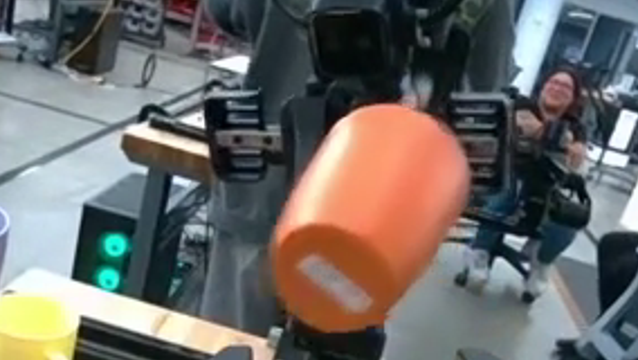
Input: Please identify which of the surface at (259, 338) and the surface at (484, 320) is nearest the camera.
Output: surface at (259, 338)
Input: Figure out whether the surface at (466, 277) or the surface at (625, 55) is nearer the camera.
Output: surface at (466, 277)
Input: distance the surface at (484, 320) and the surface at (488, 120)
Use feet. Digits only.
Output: 10.1
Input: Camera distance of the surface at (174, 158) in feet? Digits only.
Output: 6.1
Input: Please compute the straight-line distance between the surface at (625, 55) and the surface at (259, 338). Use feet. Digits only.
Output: 15.1
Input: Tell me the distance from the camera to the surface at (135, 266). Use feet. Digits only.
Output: 6.9
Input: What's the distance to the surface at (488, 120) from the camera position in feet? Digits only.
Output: 1.4
